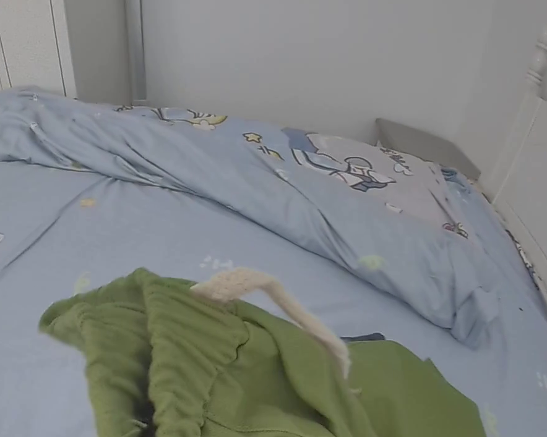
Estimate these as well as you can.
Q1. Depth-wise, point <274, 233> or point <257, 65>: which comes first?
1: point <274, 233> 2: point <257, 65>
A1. 1: point <274, 233>

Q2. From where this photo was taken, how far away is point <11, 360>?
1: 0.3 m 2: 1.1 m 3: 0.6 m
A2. 1: 0.3 m

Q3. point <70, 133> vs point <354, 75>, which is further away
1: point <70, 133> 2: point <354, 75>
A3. 2: point <354, 75>

